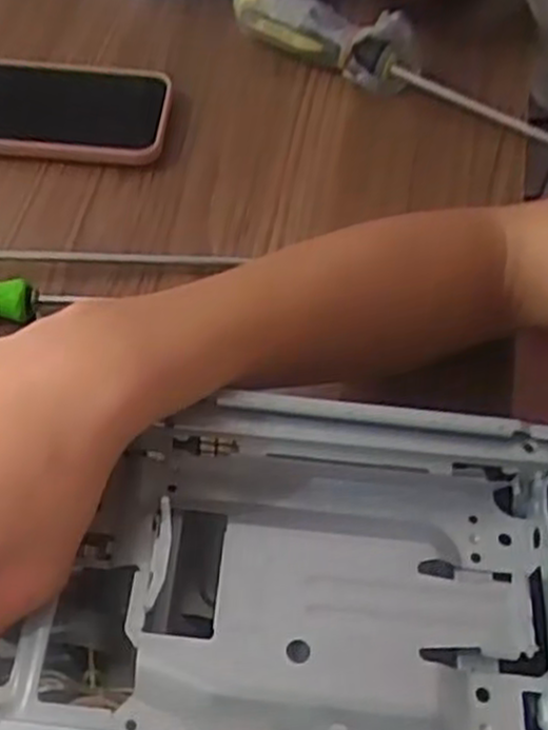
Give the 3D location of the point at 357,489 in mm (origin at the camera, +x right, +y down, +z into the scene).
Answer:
(33, 49, 331)

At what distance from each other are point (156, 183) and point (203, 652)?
1.061ft

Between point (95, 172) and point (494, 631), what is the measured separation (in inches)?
14.41

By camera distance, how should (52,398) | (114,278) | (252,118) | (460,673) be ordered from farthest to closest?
(252,118) → (114,278) → (460,673) → (52,398)

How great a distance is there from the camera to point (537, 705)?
0.288m

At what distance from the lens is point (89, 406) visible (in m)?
0.266

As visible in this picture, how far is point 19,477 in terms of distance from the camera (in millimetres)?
261

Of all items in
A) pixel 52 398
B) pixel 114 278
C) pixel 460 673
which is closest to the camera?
pixel 52 398

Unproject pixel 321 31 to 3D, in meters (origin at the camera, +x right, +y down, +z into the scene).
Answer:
(0.032, -0.230, 0.600)

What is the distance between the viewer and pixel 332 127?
56.3 centimetres

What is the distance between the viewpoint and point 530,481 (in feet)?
1.069

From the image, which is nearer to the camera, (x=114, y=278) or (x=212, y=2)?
(x=114, y=278)

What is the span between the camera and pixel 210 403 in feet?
1.016

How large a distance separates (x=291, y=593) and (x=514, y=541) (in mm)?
91

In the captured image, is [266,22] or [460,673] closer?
[460,673]

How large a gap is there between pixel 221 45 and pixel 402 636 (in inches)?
17.28

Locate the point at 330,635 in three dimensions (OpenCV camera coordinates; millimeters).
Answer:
(19, 94, 287)

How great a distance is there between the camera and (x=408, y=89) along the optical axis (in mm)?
594

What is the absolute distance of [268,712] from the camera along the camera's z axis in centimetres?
27.4

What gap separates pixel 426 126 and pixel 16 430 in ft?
1.316

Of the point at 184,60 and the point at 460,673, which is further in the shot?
the point at 184,60

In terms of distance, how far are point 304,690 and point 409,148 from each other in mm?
382

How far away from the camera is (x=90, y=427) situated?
26.7cm
